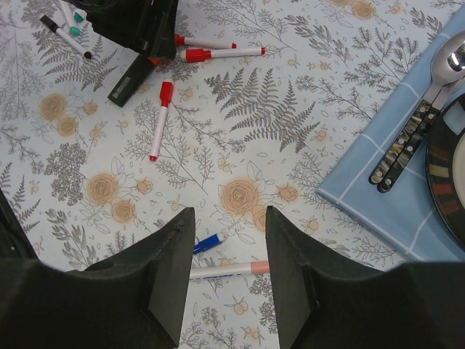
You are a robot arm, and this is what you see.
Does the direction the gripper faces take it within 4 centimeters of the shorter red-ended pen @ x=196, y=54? No
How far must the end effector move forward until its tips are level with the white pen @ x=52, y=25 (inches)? Approx. 14.0 inches
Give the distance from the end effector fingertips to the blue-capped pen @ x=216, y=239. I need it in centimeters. Approx. 16.8 centimeters
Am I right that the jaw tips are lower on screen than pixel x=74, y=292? No
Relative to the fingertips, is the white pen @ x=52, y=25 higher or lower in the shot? Higher
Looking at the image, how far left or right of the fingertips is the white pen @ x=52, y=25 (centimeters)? 26.6 centimeters left
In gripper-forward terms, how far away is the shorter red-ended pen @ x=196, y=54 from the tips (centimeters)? Approx. 28.2 centimeters
